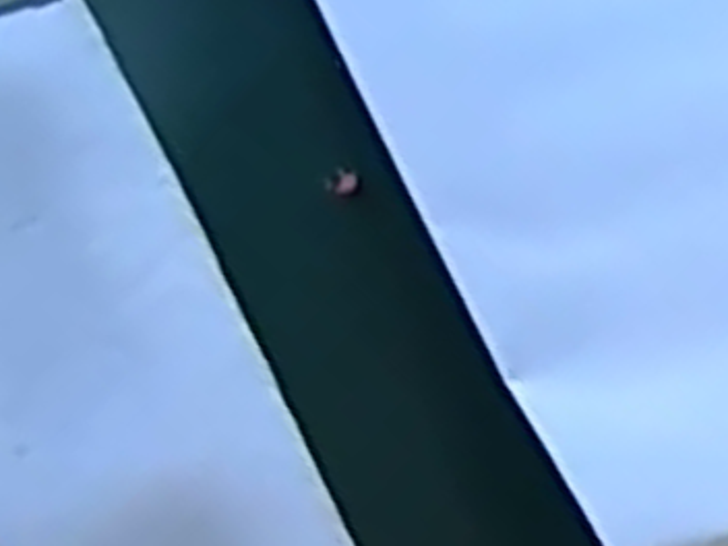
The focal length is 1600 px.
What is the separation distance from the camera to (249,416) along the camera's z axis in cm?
40.5

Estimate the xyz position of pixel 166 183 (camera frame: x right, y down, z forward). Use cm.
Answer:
(-5.3, -2.4, 42.9)

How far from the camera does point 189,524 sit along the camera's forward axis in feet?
1.278

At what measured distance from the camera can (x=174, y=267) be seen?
41.8 cm

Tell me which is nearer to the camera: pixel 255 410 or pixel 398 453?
pixel 255 410

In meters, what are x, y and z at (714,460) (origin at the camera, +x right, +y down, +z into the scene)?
(0.080, 0.044, 0.389)

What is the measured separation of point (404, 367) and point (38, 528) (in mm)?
124

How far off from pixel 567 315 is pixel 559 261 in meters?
0.016

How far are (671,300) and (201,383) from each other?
0.395ft

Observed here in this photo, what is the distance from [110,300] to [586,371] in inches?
4.75

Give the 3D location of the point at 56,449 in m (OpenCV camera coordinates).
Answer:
(-0.077, 0.044, 0.393)

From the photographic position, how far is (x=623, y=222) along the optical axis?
43.6 cm

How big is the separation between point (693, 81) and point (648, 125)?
0.074 feet

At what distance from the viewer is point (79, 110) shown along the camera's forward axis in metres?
0.429

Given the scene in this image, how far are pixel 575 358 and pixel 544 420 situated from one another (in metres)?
0.021

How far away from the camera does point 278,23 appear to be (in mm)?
475

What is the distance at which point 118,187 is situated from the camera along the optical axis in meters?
0.424

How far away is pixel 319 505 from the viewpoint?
40.0cm

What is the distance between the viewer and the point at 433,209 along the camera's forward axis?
42.4 cm
